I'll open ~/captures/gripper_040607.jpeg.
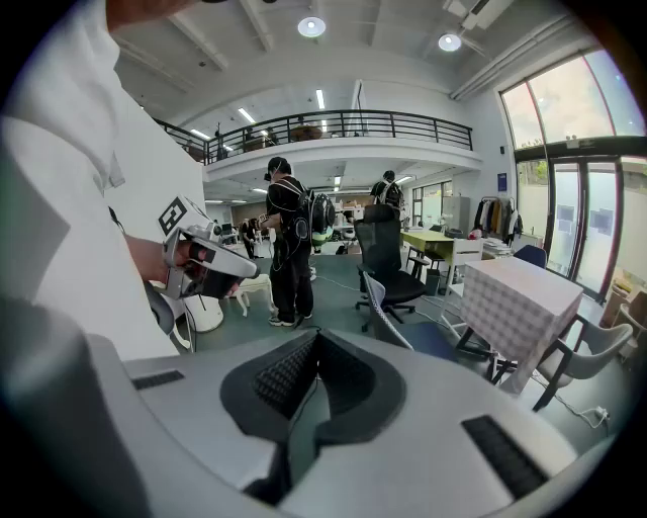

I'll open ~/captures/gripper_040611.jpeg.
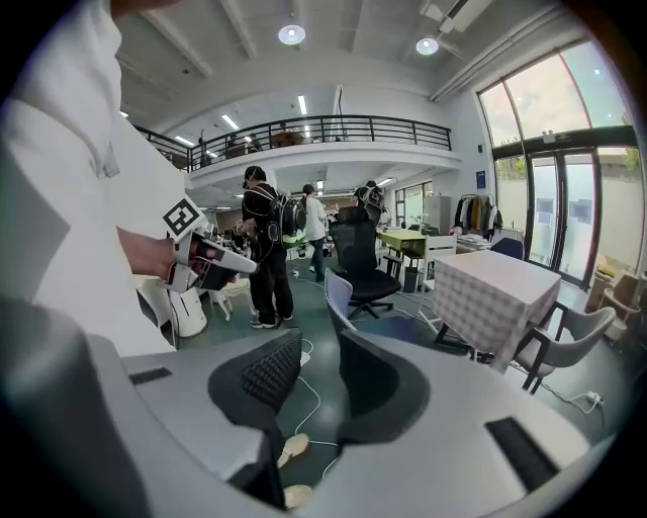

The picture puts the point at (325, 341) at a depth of 130 centimetres.
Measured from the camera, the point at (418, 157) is 319 centimetres away.
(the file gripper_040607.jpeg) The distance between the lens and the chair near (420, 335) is 77 centimetres.
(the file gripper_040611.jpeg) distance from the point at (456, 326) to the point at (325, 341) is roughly 105 centimetres
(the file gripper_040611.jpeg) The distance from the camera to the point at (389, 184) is 516 centimetres.
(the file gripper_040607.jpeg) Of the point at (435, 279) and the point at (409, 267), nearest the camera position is the point at (435, 279).
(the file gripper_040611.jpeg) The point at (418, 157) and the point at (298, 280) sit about 420 centimetres from each other.
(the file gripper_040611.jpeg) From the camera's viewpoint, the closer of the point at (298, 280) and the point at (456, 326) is the point at (456, 326).
